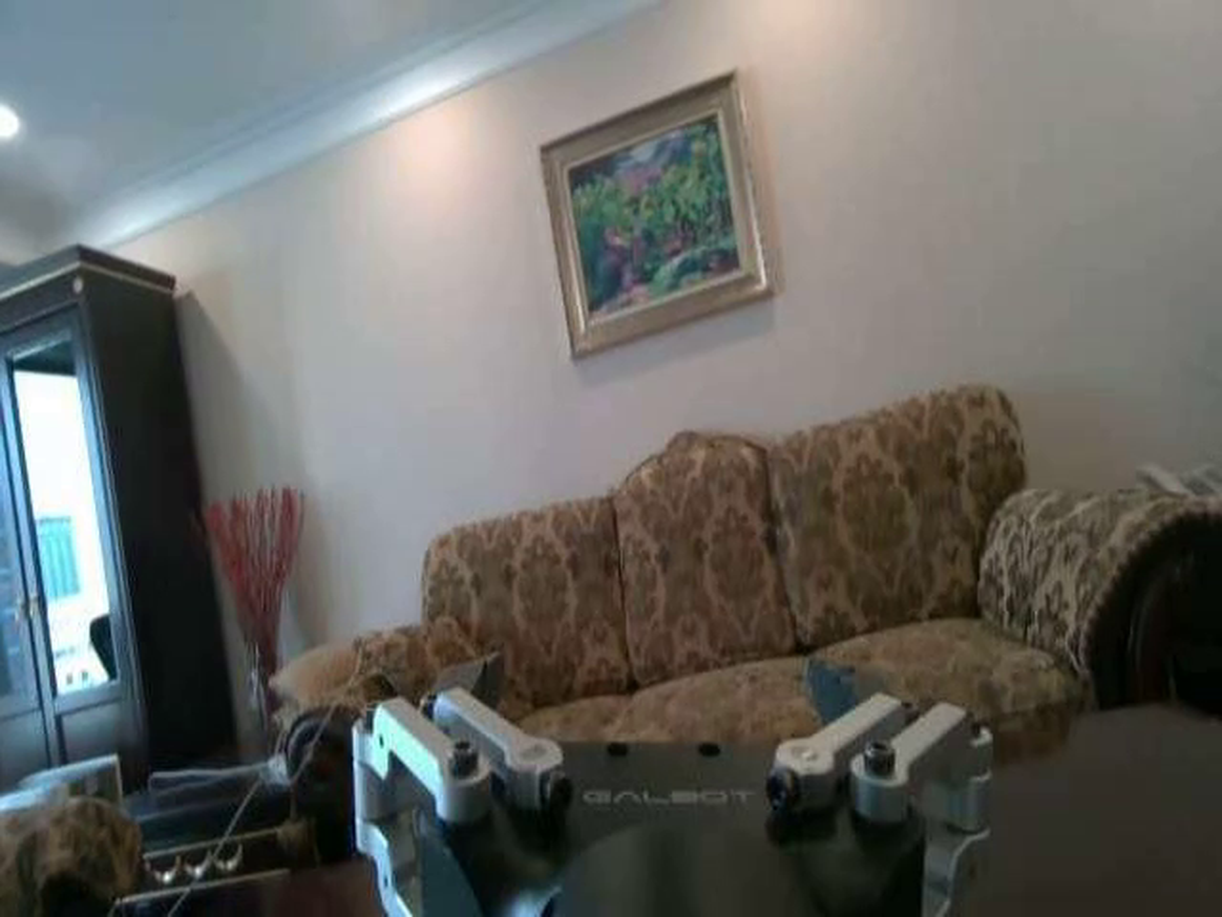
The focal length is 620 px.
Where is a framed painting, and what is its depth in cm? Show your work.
Pixel: (652, 191)
Edge pixels: (554, 231), (756, 198)
Size in the image = √((756 - 554)² + (231 - 198)²) = 205 px
Real size ≈ 77.3 cm
Depth = focal length · real size / size in the image = 620 · 77.3 / 205 = 233.8 cm
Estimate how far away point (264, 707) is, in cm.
245.2
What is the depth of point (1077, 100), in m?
2.067
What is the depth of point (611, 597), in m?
2.070
